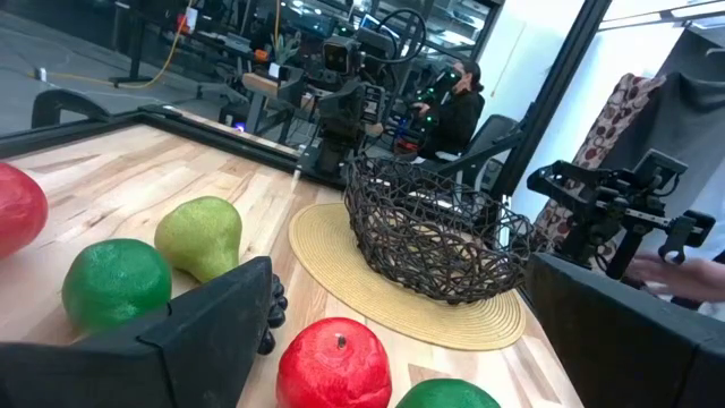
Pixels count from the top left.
[request] Which direction, right or left as seen in the image, should the glossy red toy apple @ (24, 203) be nudged to get it closer to the green pear @ (197, 238)?
[reply] right
[request] To protect a centred gripper from the glossy red toy apple @ (24, 203), on which side should a bumper pad go, left or right?
[reply] left
[request] If the gripper must move toward the green pear @ (197, 238), should it shift right or left in this view?
[reply] left
